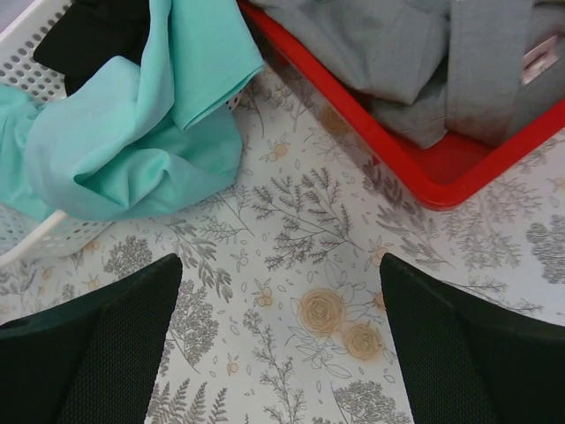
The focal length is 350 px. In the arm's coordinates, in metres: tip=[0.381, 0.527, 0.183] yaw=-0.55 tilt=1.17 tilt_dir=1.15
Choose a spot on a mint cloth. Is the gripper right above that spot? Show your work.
Mint cloth: at (109, 156)
Where the gripper would land: (336, 287)
Error right in the picture ≈ -0.113 m
Error up in the picture ≈ 0.069 m
Picture right, in the arm's axes = (cos(yaw), sin(yaw)) = (cos(-0.55), sin(-0.55)) = (0.853, -0.523)
Picture up, in the arm's axes = (-sin(yaw), cos(yaw)) = (0.523, 0.853)
Move = error right · picture right + error up · picture up = -0.113 · (0.853, -0.523) + 0.069 · (0.523, 0.853) = (-0.060, 0.118) m
Target = tip + move = (0.381, 0.527) + (-0.060, 0.118) = (0.321, 0.645) m
Distance to move = √((-0.060)² + 0.118²) = 0.132 m
Lined up (within 0.02 m)? 0.132 ≥ 0.02, so no
